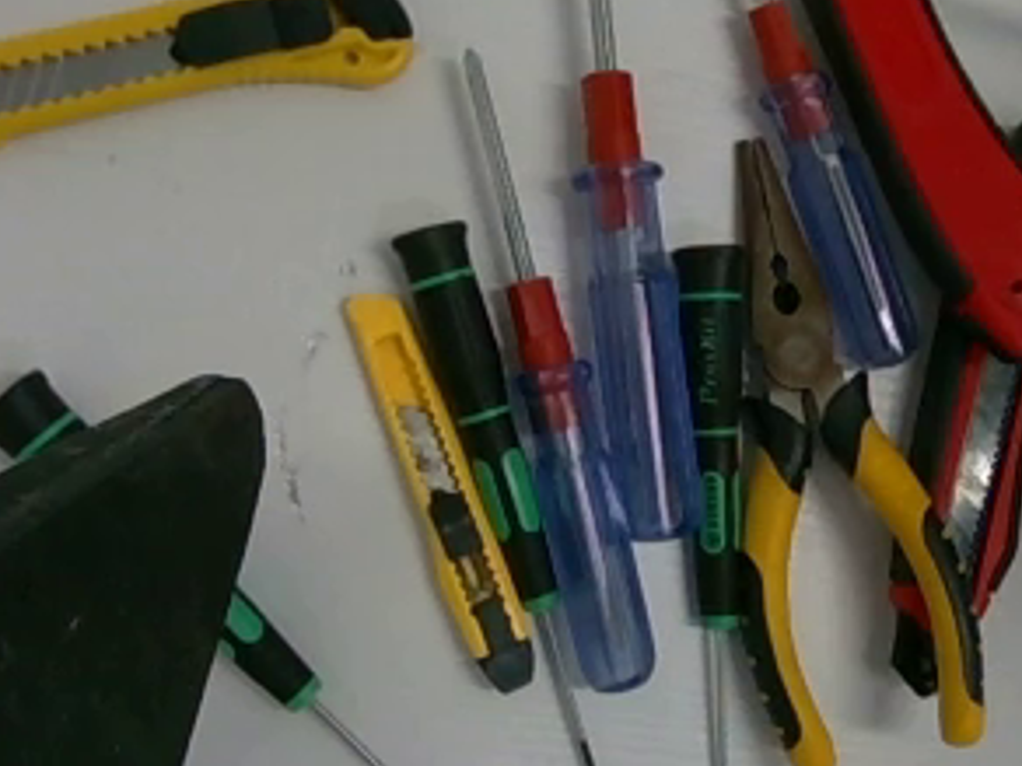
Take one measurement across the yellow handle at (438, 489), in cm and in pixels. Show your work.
Actual size ≈ 10.0 cm
Endpoints: (365, 296), (515, 688)
Size in the image = sqrt((515 - 365)^2 + (688 - 296)^2) = 420 px
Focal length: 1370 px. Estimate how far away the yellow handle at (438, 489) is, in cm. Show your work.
Depth = focal length * actual size / size in the image = 1370 * 10.0 / 420 = 32.6 cm
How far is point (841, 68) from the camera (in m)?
0.369
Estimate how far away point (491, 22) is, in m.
0.353
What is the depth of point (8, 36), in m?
0.316
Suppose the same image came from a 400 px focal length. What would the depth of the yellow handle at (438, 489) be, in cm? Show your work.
Depth = focal length * actual size / size in the image = 400 * 10.0 / 420 = 9.5 cm
